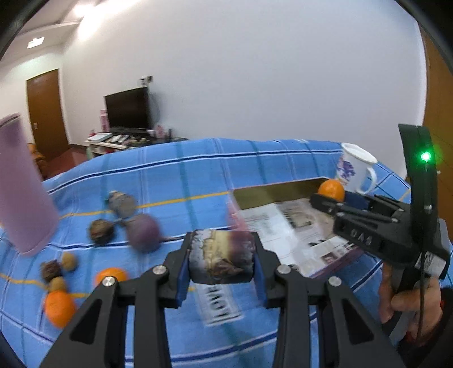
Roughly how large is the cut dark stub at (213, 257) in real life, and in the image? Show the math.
Real span: about 3.6 cm
Edges: (189, 256), (253, 259)
Span in the image = sqrt((253 - 189)^2 + (259 - 256)^2) = 64 px
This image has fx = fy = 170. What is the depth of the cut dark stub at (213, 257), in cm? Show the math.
Distance = focal length * real span / span in the image = 170 * 3.6 / 64 = 9.6 cm
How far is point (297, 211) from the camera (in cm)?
27.3
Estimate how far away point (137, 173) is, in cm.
29.8
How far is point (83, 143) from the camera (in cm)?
250.0
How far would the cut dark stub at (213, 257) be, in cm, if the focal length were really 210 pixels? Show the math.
Distance = focal length * real span / span in the image = 210 * 3.6 / 64 = 11.8 cm
